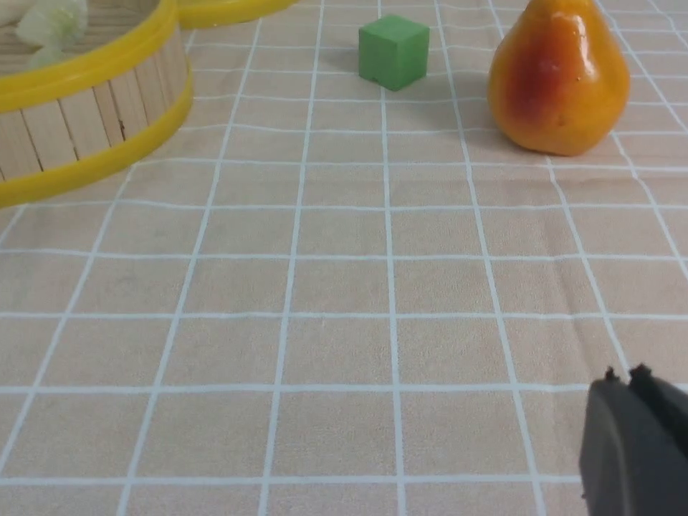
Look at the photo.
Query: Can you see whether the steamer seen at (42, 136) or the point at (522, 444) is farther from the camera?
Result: the steamer seen at (42, 136)
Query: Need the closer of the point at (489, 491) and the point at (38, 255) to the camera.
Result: the point at (489, 491)
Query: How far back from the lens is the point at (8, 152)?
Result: 342 mm
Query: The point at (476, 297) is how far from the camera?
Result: 303 mm
